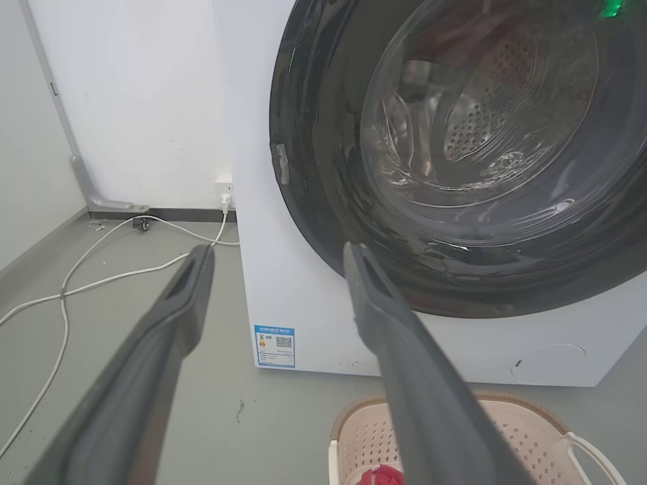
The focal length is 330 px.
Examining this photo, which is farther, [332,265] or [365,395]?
[365,395]

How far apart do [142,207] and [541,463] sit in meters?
1.234

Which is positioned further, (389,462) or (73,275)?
(73,275)

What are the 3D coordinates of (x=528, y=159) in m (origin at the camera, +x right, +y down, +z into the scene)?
(0.252, -0.103, 0.430)

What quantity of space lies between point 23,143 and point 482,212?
112.3cm

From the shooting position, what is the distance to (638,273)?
0.425 metres

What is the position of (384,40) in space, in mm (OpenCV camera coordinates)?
(58, -195, 318)

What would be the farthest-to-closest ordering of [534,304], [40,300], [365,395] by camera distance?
[40,300]
[365,395]
[534,304]

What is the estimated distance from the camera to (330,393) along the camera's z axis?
629mm

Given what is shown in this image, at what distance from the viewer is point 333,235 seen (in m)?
0.417

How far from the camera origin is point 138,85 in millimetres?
883

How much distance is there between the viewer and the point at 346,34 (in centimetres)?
30.2

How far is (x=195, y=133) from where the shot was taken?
3.210ft

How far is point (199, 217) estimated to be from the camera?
1163 millimetres

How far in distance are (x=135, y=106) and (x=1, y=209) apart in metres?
0.460

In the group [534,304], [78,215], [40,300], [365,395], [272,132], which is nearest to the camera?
[272,132]

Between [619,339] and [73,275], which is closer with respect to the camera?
[619,339]

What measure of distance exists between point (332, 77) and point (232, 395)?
0.569m

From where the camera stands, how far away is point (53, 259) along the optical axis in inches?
38.00

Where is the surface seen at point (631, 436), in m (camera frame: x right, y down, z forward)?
(0.503, 0.318, 0.571)

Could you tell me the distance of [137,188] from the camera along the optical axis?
3.600ft

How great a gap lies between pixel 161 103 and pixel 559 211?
982 mm

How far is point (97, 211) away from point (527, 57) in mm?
1302
